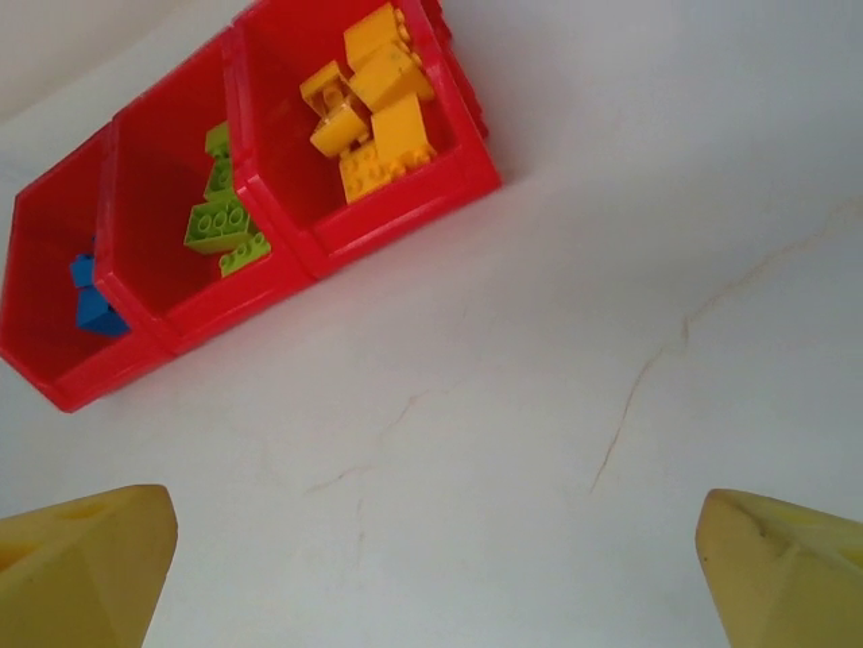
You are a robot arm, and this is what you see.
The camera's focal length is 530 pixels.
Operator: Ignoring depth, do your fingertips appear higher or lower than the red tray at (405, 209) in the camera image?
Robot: Lower.
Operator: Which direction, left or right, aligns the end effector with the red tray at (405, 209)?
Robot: Left.
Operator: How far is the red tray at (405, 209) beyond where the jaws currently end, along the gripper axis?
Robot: 212 mm.
